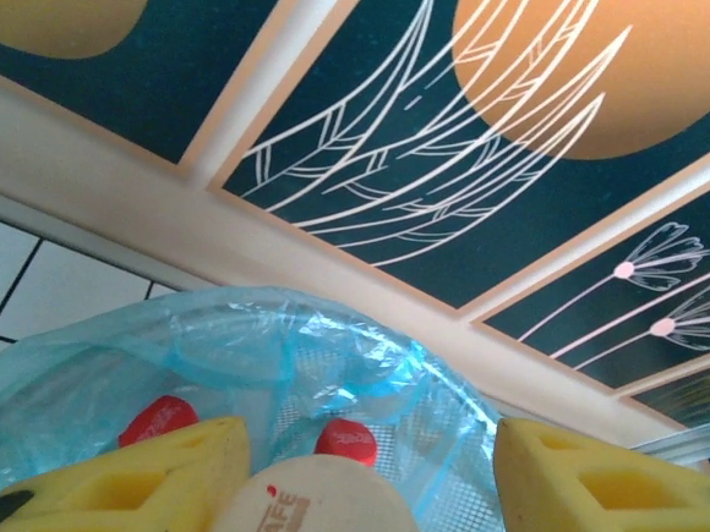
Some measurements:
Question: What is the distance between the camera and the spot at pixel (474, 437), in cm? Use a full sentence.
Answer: The spot at pixel (474, 437) appears at a camera distance of 22.5 cm.

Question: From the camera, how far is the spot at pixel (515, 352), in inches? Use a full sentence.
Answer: The camera is separated from the spot at pixel (515, 352) by 25.8 in.

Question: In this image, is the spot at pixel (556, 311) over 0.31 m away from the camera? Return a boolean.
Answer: True

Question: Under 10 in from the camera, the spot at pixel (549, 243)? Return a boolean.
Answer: False

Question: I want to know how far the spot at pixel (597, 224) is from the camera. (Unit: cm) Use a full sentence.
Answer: Relative to the camera, the spot at pixel (597, 224) sits at a depth of 46.8 cm.

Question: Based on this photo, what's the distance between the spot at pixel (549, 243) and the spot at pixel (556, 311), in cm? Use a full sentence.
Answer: The distance separating the spot at pixel (549, 243) and the spot at pixel (556, 311) is roughly 12.8 cm.

